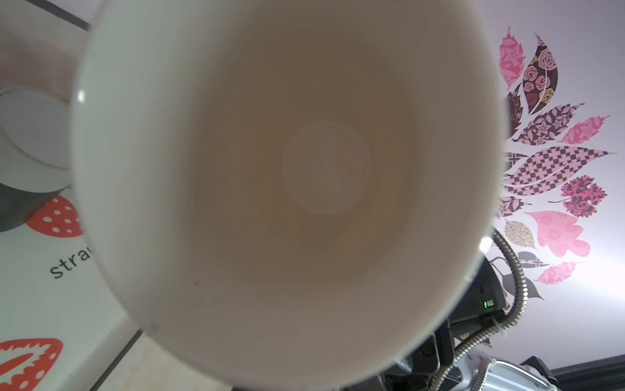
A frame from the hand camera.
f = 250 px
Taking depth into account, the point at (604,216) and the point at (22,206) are 97.0 centimetres apart.
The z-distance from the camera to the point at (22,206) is 20.3 centimetres.
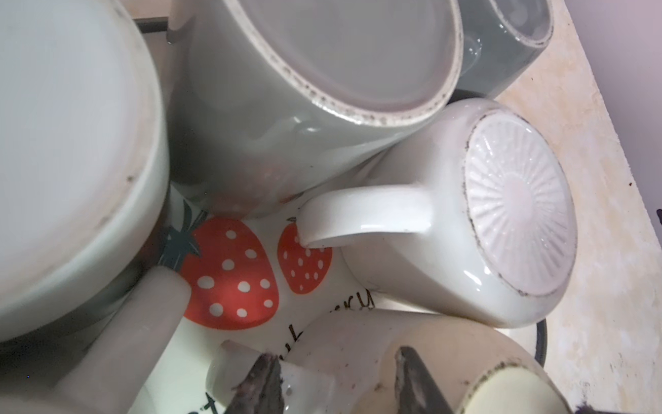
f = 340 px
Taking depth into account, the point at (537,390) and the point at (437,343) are 3.4 centimetres apart.
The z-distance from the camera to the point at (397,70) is 8.1 centimetres.
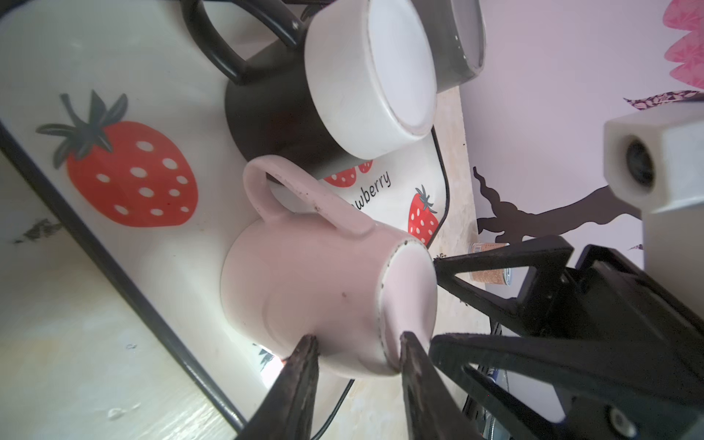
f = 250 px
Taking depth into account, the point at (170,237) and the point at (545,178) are 62.1 centimetres apart.
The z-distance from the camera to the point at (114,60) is 11.4 centimetres.
